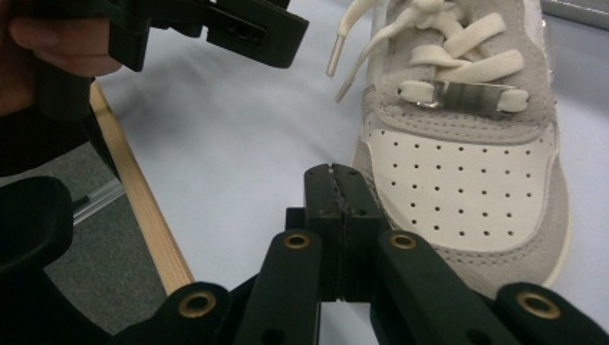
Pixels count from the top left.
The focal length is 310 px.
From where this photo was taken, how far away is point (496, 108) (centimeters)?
About 9.4 cm.
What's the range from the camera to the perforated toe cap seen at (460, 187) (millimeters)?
About 95 mm.
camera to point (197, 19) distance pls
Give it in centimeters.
About 11.8 cm.
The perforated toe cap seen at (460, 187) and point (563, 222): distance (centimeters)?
About 2.9 cm.
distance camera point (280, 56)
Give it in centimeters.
About 13.5 cm.
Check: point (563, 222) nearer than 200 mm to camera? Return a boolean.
True
